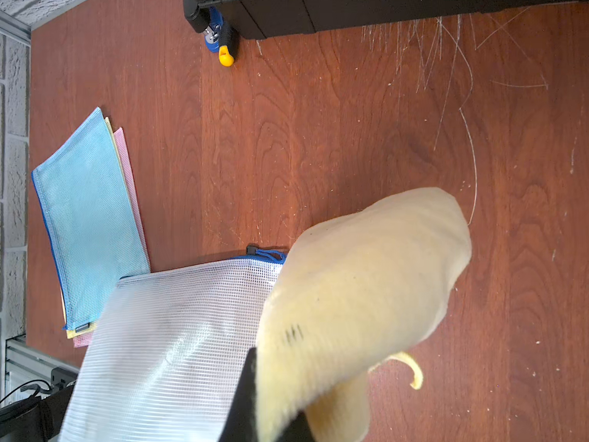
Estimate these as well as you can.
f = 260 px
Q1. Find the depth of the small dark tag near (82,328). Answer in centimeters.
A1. 46.7

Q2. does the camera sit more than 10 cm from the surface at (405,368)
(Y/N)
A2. Y

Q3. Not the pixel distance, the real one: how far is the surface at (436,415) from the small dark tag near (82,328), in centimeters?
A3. 58.2

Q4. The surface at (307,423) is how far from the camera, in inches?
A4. 2.7

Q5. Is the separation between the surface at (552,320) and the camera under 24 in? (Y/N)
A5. Y

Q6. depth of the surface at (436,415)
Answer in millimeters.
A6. 289

